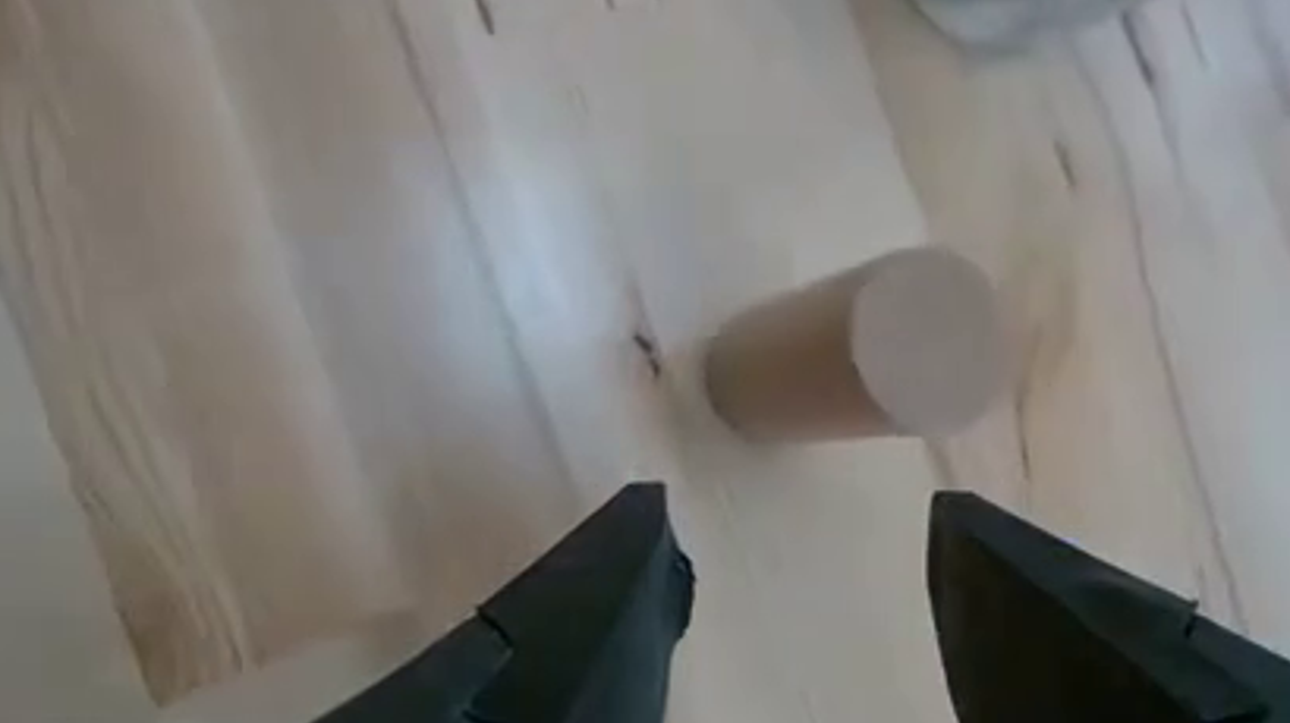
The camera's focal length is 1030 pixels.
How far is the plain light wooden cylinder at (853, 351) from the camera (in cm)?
17.1
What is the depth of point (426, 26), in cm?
19.8
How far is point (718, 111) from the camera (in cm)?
21.9
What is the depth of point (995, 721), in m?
0.088
